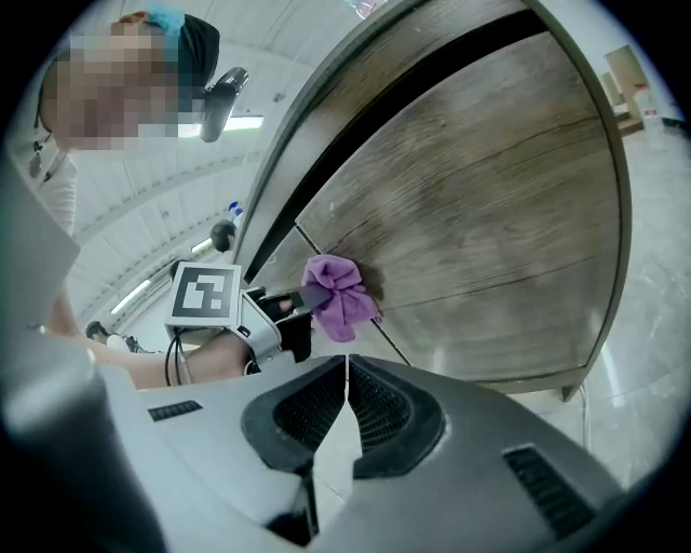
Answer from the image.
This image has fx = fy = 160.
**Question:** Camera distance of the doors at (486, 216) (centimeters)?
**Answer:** 11.8 cm

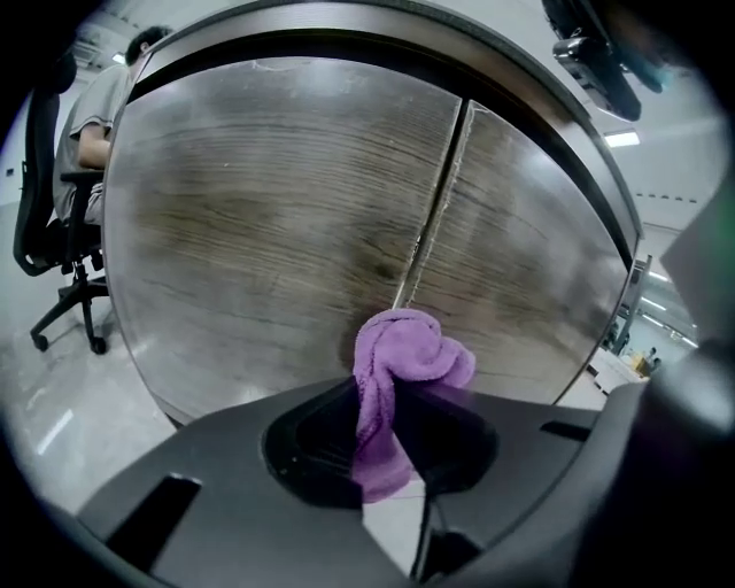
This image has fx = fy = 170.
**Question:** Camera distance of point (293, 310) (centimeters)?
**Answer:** 11.1 cm

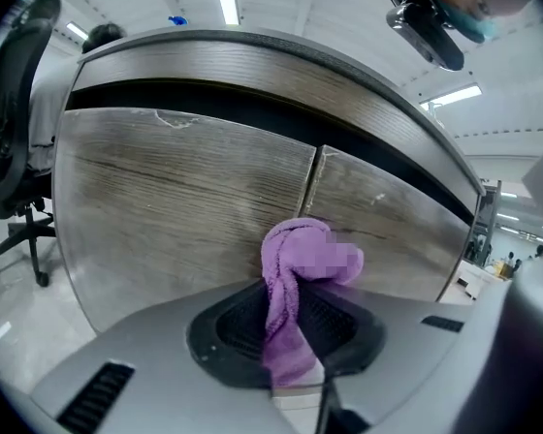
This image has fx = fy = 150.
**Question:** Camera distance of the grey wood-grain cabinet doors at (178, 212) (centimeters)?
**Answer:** 11.8 cm

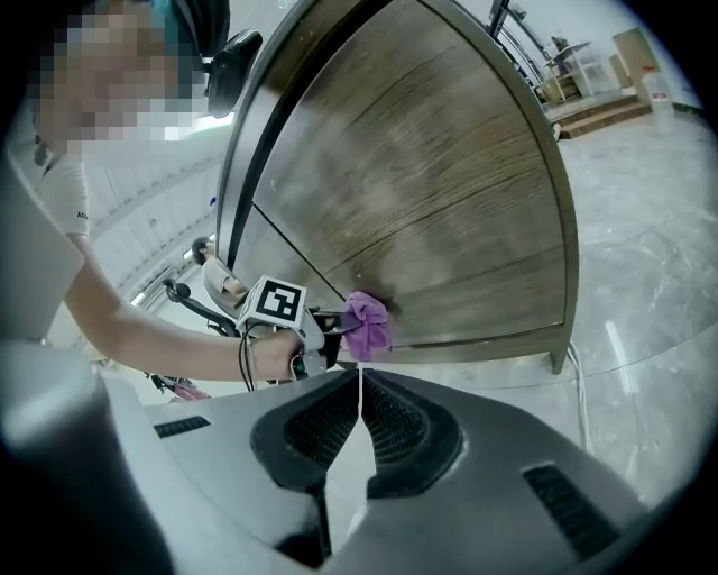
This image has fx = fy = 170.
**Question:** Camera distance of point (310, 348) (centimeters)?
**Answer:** 20.7 cm

